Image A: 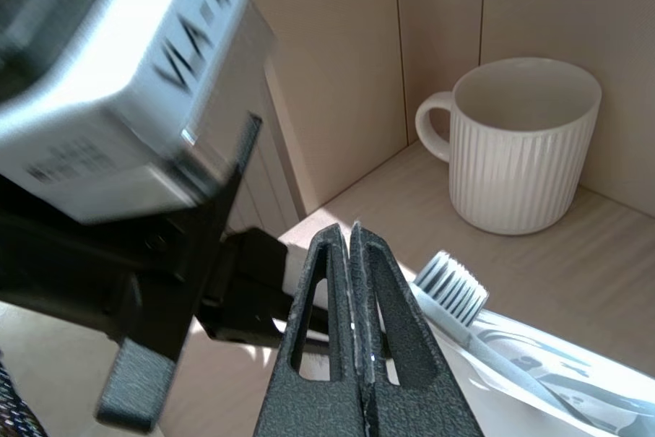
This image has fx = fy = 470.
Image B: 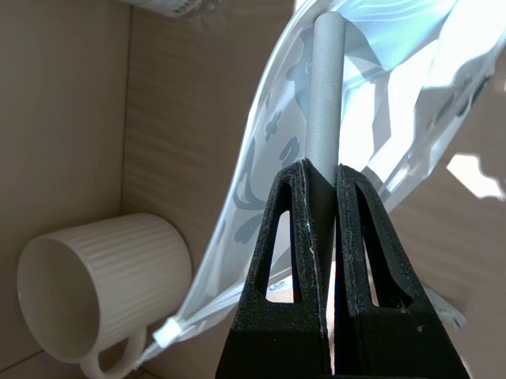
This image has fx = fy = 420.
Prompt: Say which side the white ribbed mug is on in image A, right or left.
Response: Right

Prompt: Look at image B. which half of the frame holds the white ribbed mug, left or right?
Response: Left

